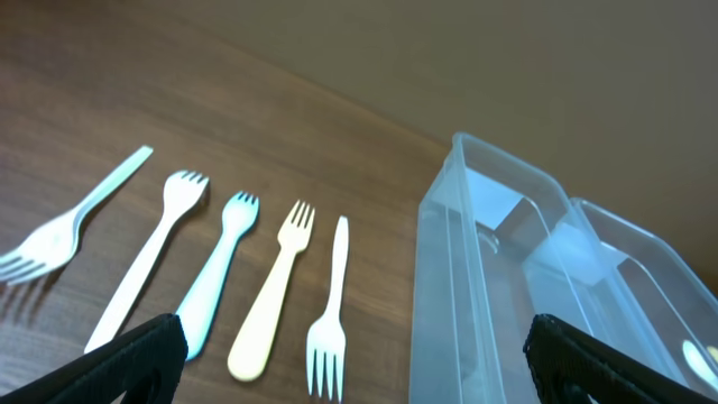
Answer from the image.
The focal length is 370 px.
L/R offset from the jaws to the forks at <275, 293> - 0.060 m left
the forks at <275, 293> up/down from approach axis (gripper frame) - 0.101 m down
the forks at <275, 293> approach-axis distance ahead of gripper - 0.134 m
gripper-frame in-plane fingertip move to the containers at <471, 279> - 0.067 m right, then 0.062 m down
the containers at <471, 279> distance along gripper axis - 0.101 m
